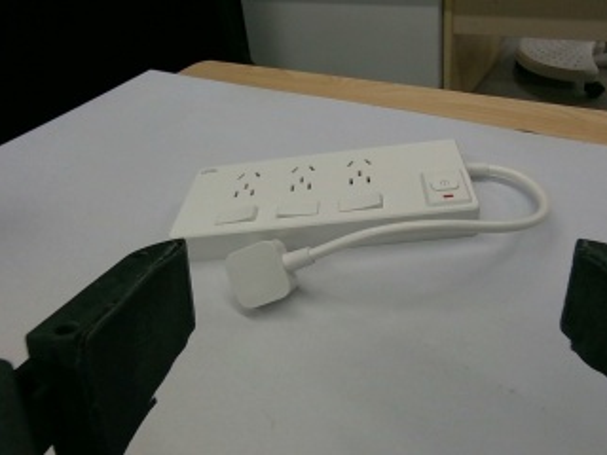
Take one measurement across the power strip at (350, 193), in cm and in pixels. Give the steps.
Real span ≈ 21.1 cm
Endpoints: (176, 218), (467, 177)
Span in pixels = √((467 - 176)² + (218 - 177)²) = 294 px
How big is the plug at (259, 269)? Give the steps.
Real span ≈ 3.6 cm
Endpoints: (251, 244), (270, 302)
Span in pixels = √((270 - 251)² + (302 - 244)²) = 61 px
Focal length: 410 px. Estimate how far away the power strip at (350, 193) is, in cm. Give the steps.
Distance = focal length · real span / span in pixels = 410 · 21.1 / 294 = 29.4 cm
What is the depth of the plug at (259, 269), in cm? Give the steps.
Distance = focal length · real span / span in pixels = 410 · 3.6 / 61 = 24.2 cm
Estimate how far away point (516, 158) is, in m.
0.333
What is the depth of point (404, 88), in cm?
50.7
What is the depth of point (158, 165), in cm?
41.5
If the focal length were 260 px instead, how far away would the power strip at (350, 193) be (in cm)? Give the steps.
Distance = focal length · real span / span in pixels = 260 · 21.1 / 294 = 18.7 cm
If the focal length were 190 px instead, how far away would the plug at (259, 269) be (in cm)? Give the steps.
Distance = focal length · real span / span in pixels = 190 · 3.6 / 61 = 11.2 cm
